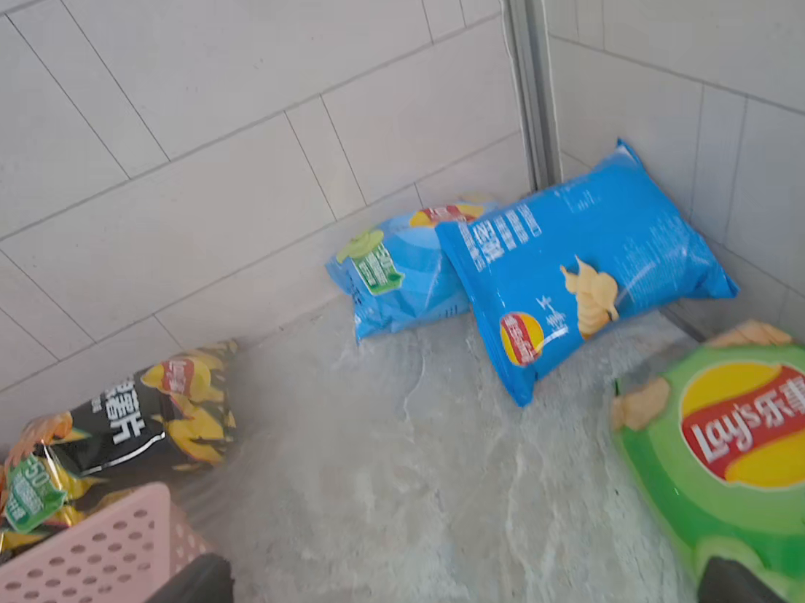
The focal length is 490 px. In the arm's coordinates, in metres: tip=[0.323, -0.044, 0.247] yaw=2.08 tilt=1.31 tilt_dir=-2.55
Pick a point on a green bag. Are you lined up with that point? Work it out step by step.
Green bag: at (792, 478)
Where the gripper would land if it went straight down: below the image
Offset right in the image ≈ 0.126 m
Offset up in the image ≈ 0.094 m
Image right, in the arm's axes = (cos(yaw), sin(yaw)) = (cos(2.08), sin(2.08)) = (-0.487, 0.873)
Image up, in the arm's axes = (-sin(yaw), cos(yaw)) = (-0.873, -0.487)
Move = offset right * image right + offset up * image up = 0.126 * (-0.487, 0.873) + 0.094 * (-0.873, -0.487) = (-0.143, 0.064) m
Target = tip + move = (0.323, -0.044) + (-0.143, 0.064) = (0.180, 0.020) m
Length of the move = sqrt((-0.143)^2 + 0.064^2) = 0.157 m
Lined up (within 0.02 m)? 0.157 >= 0.02, so no
